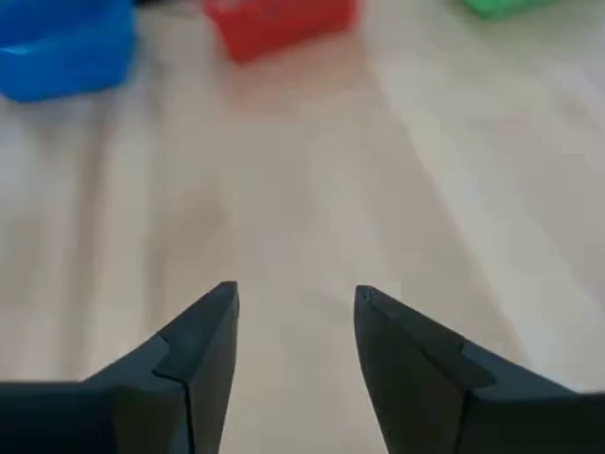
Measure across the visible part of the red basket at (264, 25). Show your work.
True size ≈ 11.8 cm
Edge pixels: (218, 30), (342, 30)
Size in pixels = 342 - 218 = 124 px
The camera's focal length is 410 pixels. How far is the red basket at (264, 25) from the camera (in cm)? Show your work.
Distance from the camera = focal length · true size / size in pixels = 410 · 11.8 / 124 = 39.0 cm
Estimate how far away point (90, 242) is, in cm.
29.3
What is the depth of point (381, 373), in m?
0.087
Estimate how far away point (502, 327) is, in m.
0.210
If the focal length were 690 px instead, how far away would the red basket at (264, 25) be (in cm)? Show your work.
Distance from the camera = focal length · true size / size in pixels = 690 · 11.8 / 124 = 65.7 cm
